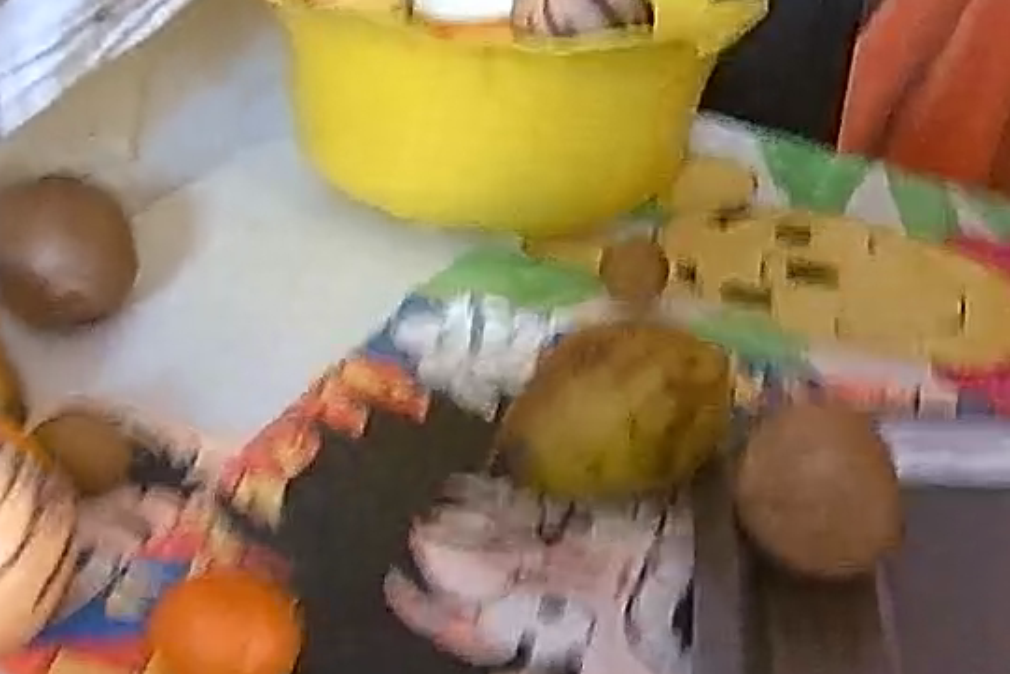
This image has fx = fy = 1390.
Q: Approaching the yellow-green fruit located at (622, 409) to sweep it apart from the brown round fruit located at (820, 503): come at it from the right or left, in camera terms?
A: Right.
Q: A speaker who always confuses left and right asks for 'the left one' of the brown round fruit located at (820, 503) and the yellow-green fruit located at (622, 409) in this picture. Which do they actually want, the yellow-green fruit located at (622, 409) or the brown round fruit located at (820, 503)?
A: The brown round fruit.
